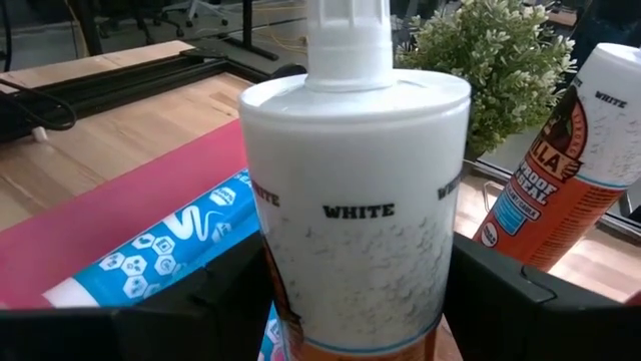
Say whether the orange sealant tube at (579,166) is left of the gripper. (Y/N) N.
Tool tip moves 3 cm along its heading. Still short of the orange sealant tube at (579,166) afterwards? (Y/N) Y.
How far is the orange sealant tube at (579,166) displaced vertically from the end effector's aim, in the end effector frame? Up 0.6 cm.
